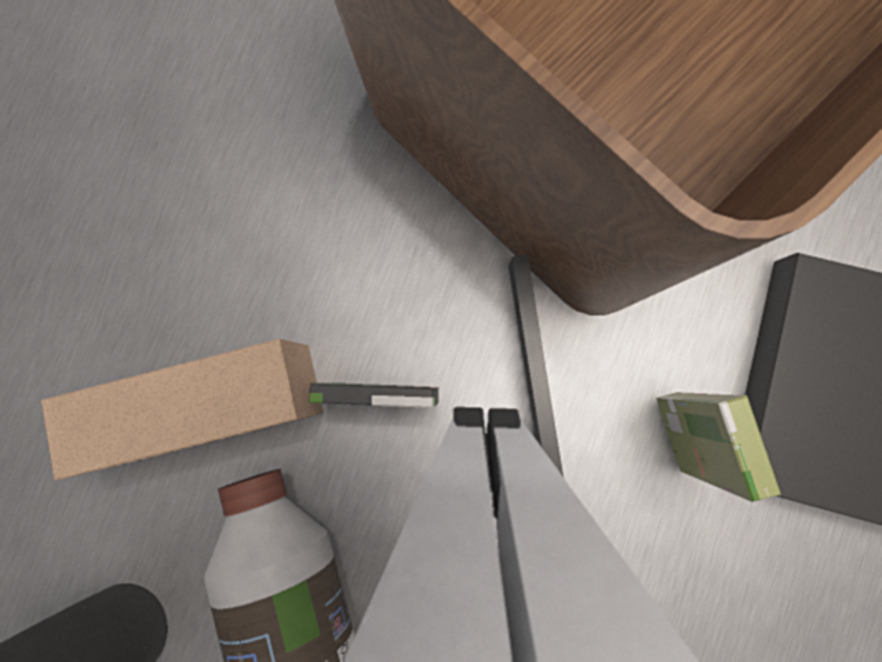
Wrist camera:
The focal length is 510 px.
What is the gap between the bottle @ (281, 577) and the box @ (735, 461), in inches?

roughly 7.1 inches

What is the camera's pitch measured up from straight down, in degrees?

roughly 6 degrees

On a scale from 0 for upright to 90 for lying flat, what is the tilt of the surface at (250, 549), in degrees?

roughly 55 degrees

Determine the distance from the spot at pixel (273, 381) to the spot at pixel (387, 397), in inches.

roughly 2.1 inches

